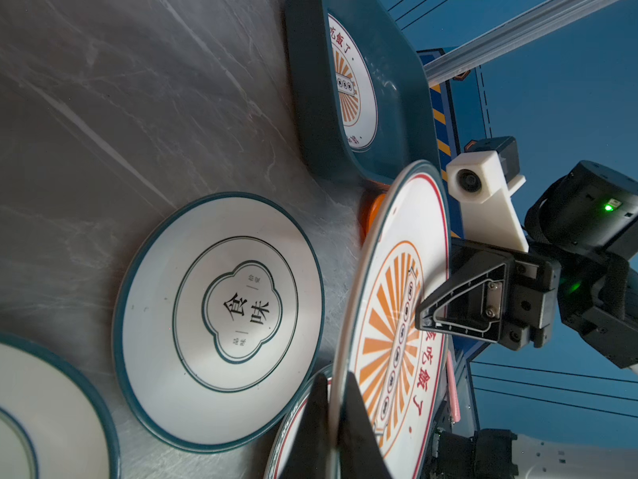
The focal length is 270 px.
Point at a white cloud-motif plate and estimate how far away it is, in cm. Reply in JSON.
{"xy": [217, 328], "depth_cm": 21.0}
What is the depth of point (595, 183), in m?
0.226
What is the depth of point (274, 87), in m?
0.298
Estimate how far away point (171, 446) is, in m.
0.166
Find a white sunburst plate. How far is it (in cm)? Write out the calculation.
Pixel: (353, 75)
Edges: (347, 31), (364, 148)
Size in the image = √((364 - 347)² + (148 - 31)²) = 118 px
Physical size ≈ 16.5 cm
Distance = focal length · physical size / size in the image = 270 · 16.5 / 118 = 37.8 cm
